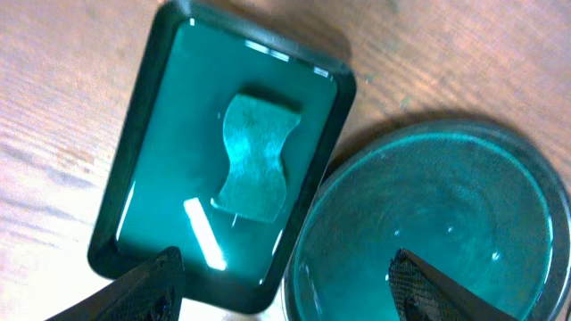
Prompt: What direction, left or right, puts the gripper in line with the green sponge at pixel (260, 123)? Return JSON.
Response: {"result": "left"}

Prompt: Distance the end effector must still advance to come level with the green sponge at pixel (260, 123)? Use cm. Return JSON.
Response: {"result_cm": 19.3}

